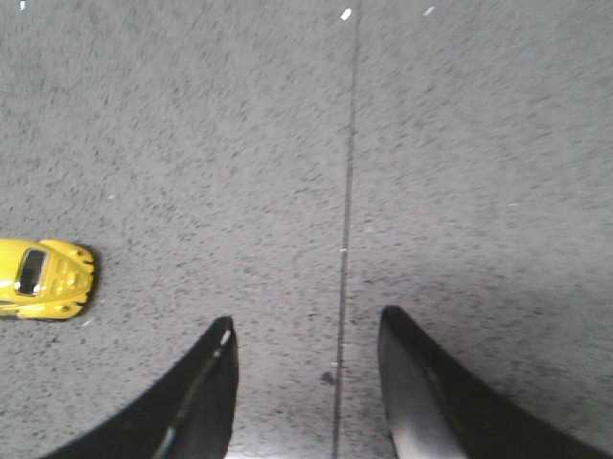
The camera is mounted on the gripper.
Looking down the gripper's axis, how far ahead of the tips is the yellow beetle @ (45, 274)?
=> 13.7 cm
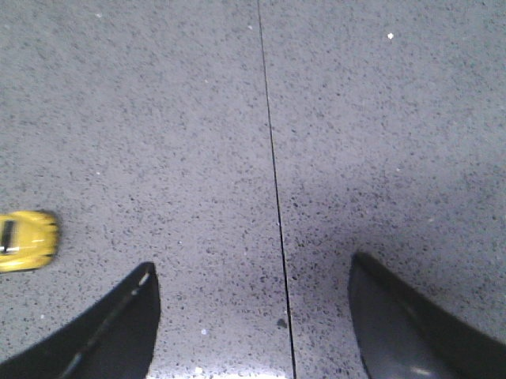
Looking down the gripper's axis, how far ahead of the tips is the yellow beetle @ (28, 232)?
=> 16.6 cm
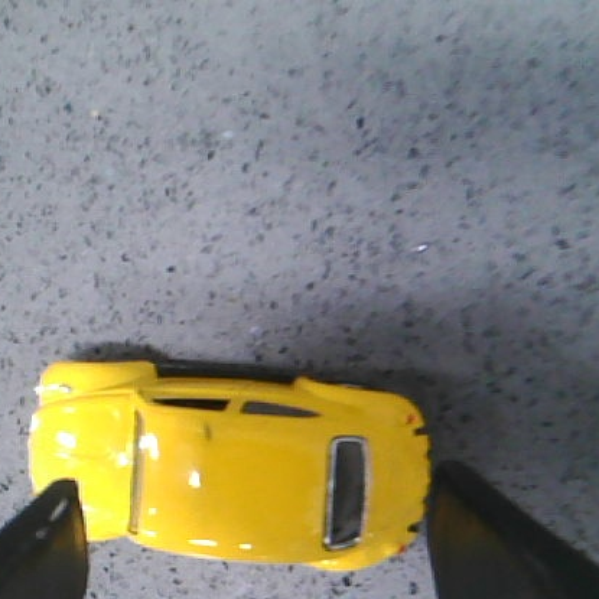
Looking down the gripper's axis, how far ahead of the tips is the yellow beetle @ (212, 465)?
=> 4.6 cm
